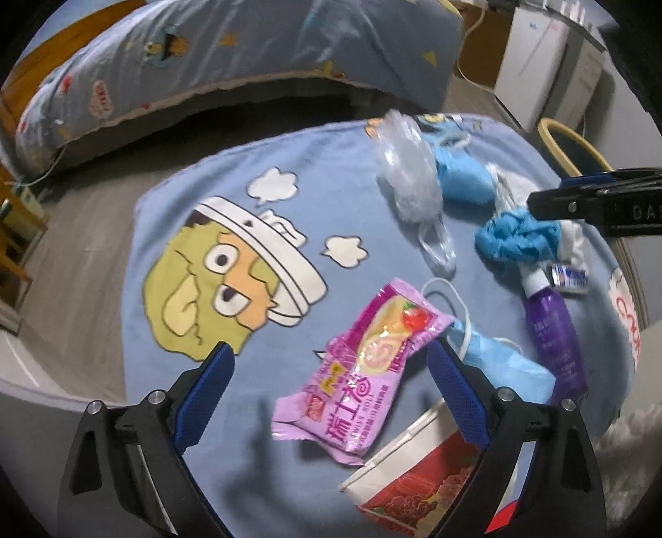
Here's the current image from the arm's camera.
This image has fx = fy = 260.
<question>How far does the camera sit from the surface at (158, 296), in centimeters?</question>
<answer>16.7</answer>
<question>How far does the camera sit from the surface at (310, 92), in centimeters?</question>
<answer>47.2</answer>
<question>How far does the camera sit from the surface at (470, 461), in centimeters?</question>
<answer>8.9</answer>
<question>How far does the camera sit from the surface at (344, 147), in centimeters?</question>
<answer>23.9</answer>
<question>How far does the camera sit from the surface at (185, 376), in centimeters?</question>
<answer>7.8</answer>
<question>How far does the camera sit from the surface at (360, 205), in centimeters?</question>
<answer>20.6</answer>
